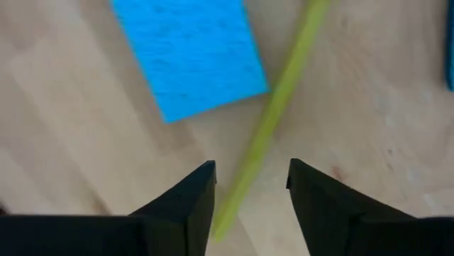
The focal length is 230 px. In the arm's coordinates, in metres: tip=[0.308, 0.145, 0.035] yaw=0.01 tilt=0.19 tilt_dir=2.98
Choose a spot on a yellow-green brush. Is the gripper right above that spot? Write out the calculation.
Yellow-green brush: pixel (277, 99)
Going straight down, the gripper lands at: (255, 143)
Error right in the picture: about 0.011 m
Error up in the picture: about 0.028 m
Picture right, in the arm's axes = (cos(yaw), sin(yaw)) = (cos(0.01), sin(0.01)) = (1.000, 0.010)
Picture up, in the arm's axes = (-sin(yaw), cos(yaw)) = (-0.010, 1.000)
Move = error right * picture right + error up * picture up = 0.011 * (1.000, 0.010) + 0.028 * (-0.010, 1.000) = (0.011, 0.028) m
Target = tip + move = (0.308, 0.145) + (0.011, 0.028) = (0.319, 0.173) m
Distance to move = sqrt(0.011^2 + 0.028^2) = 0.030 m
Lined up (within 0.02 m)? 0.030 >= 0.02, so no
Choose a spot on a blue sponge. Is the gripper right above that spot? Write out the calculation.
Blue sponge: pixel (188, 54)
Going straight down, the gripper lands at: (255, 143)
Error right in the picture: about -0.035 m
Error up in the picture: about 0.051 m
Picture right, in the arm's axes = (cos(yaw), sin(yaw)) = (cos(0.01), sin(0.01)) = (1.000, 0.010)
Picture up, in the arm's axes = (-sin(yaw), cos(yaw)) = (-0.010, 1.000)
Move = error right * picture right + error up * picture up = -0.035 * (1.000, 0.010) + 0.051 * (-0.010, 1.000) = (-0.036, 0.051) m
Target = tip + move = (0.308, 0.145) + (-0.036, 0.051) = (0.272, 0.196) m
Distance to move = sqrt((-0.036)^2 + 0.051^2) = 0.062 m
Lined up (within 0.02 m)? 0.062 >= 0.02, so no
